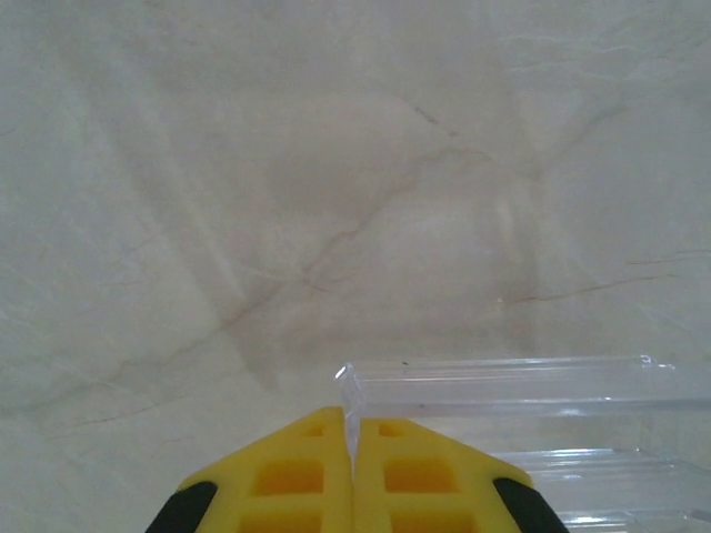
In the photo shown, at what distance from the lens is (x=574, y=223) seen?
15.6 centimetres

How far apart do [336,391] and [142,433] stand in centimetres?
7.1

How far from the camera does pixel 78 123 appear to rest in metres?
0.14

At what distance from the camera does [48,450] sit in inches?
6.09

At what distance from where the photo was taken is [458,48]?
14.2 cm

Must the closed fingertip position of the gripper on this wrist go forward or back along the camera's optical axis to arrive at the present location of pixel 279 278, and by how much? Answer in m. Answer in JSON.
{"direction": "forward", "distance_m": 0.057}

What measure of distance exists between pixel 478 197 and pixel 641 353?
92 millimetres

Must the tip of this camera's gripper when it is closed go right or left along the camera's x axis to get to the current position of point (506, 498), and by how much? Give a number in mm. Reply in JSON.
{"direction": "right", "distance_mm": 20}

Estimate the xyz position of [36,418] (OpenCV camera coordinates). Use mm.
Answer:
(-110, 53, 152)

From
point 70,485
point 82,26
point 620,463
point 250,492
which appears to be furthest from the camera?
point 620,463

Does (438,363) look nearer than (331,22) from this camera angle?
No

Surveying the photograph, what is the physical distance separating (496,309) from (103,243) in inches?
5.42

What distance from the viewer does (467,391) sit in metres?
0.17

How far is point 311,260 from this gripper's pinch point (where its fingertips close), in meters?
0.07

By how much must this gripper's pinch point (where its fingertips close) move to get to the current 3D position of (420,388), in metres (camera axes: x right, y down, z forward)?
(0.026, 0.010, 0.072)

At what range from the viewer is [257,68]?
0.14 meters

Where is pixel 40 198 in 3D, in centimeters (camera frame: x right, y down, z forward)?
(-9.9, -2.2, 13.9)

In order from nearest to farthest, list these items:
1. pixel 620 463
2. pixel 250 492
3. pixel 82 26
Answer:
pixel 250 492 → pixel 82 26 → pixel 620 463

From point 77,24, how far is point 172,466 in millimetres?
151

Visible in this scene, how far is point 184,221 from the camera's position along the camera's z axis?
144 millimetres

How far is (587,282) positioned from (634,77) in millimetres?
73

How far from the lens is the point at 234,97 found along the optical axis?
0.454ft

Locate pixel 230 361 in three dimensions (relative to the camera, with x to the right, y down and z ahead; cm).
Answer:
(-4.2, 3.3, 15.4)

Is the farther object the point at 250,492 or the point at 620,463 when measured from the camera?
the point at 620,463

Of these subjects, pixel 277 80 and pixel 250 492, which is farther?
pixel 277 80

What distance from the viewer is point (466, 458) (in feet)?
0.22

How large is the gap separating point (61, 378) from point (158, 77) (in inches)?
4.22
